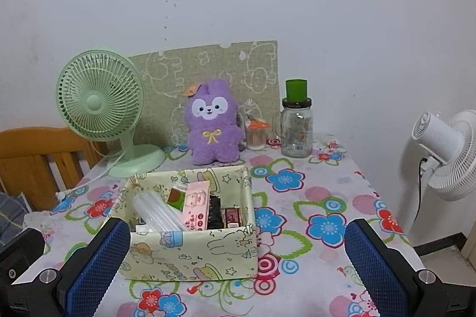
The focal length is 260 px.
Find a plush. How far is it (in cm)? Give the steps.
Location: (214, 138)
Opposite edges: (186, 124), (236, 119)
Span in pixels = √((236 − 186)² + (124 − 119)²) = 50 px
Actual span ≈ 12.6 cm
Distance from the camera = focal length × actual span / span in pixels = 260 × 12.6 / 50 = 65.5 cm
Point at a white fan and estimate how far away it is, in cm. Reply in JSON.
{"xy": [452, 161], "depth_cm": 55.4}
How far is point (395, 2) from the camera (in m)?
0.583
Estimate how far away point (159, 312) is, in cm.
27.5
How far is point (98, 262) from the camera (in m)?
0.076
